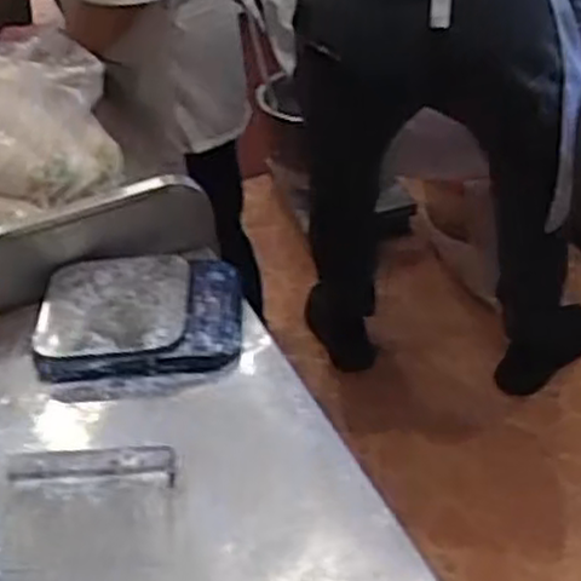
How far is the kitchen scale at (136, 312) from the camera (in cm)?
91.6
